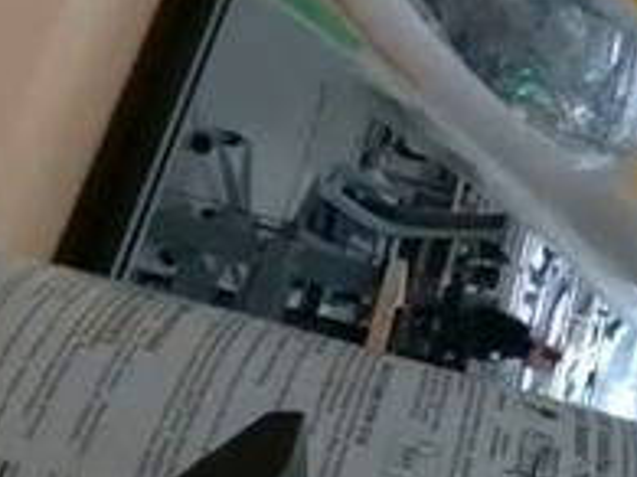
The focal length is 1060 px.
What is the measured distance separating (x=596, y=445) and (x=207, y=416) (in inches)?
3.23

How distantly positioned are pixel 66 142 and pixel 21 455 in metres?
0.147

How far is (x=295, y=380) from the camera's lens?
0.227m

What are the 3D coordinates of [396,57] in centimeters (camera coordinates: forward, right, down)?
(12.8, 1.0, -2.2)

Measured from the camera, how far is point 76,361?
0.224 metres

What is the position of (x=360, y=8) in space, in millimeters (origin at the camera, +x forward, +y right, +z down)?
(128, 5, -28)

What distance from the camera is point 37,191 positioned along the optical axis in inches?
12.73

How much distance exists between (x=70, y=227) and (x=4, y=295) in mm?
116

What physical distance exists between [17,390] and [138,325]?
0.030 meters

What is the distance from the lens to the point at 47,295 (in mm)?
238

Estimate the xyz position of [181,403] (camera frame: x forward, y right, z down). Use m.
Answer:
(0.218, -0.028, 0.034)

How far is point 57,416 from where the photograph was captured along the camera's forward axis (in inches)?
8.47

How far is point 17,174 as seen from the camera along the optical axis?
306mm

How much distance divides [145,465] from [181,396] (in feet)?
0.054

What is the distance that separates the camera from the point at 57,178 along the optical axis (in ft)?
1.099

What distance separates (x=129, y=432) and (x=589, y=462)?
0.311 ft

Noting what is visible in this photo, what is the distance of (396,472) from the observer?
0.692ft

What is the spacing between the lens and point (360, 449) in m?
0.214
